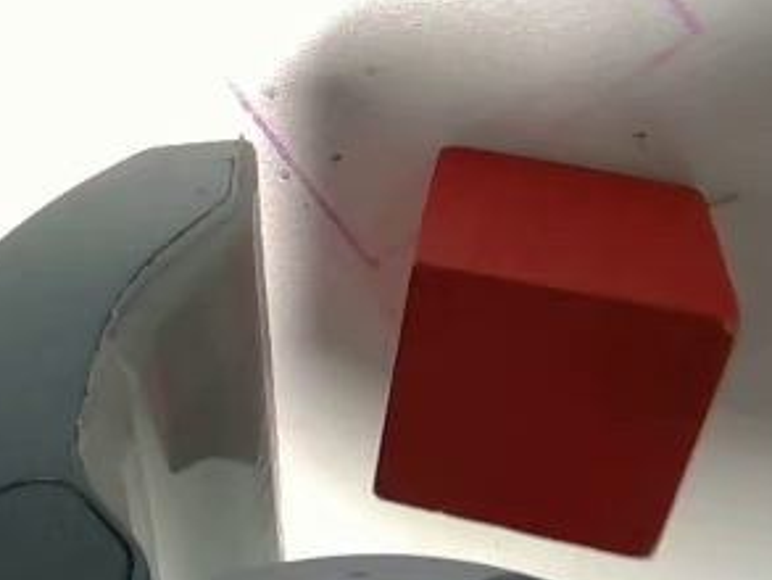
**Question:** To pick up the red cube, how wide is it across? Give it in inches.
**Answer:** That'd be about 1.5 inches.

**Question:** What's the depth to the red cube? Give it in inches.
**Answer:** Approximately 5.1 inches.

